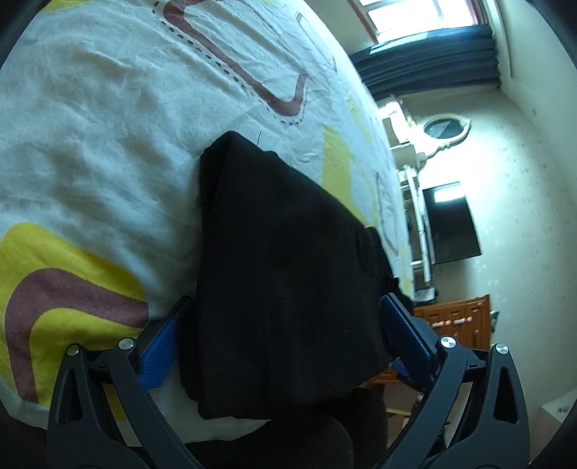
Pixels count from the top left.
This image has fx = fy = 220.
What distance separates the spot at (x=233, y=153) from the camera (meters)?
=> about 0.105m
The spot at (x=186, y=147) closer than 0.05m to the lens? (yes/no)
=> no
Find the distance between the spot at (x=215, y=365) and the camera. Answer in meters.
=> about 0.086m
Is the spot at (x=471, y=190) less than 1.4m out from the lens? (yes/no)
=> no
